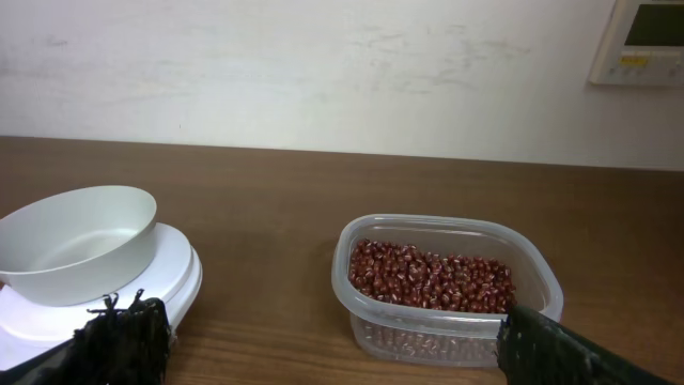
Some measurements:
<question>How far from the camera would you say pixel (262, 176) is?</question>
<answer>Estimated at 54.2 centimeters.</answer>
<question>How far from the camera would you say pixel (127, 369) is?</question>
<answer>Estimated at 7.8 centimeters.</answer>
<question>How far from the camera would you say pixel (237, 332) is?</question>
<answer>Estimated at 29.1 centimeters.</answer>
<question>How far from the camera would you say pixel (485, 342) is?</question>
<answer>Estimated at 23.6 centimeters.</answer>
<question>How far from the camera would you say pixel (620, 91) is?</question>
<answer>Estimated at 53.1 centimeters.</answer>
<question>How far from the camera would you say pixel (422, 33) is?</question>
<answer>Estimated at 52.3 centimeters.</answer>
<question>What's the depth of pixel (276, 194) in this frame?</question>
<answer>The depth is 49.6 centimeters.</answer>
<question>Tell me the distance between pixel (276, 194) and pixel (127, 369).</question>
<answer>Approximately 42.2 centimeters.</answer>
